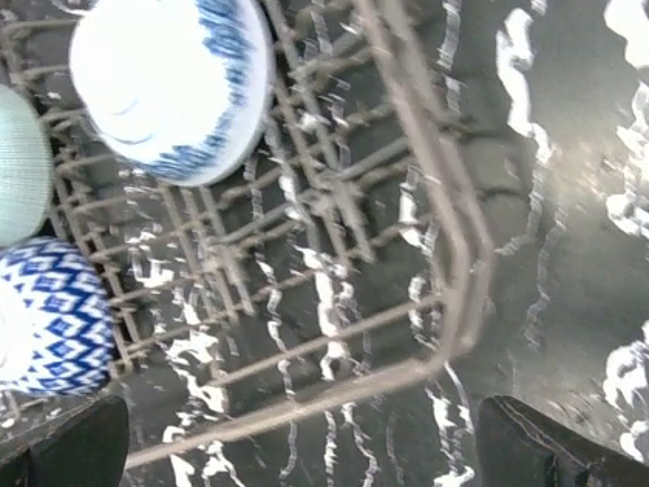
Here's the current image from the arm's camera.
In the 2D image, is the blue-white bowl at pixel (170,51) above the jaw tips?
yes
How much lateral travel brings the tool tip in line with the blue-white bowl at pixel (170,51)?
left by 6.6 centimeters
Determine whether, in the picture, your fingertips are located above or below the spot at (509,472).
above
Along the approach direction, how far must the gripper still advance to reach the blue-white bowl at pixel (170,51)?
approx. 20.6 centimeters
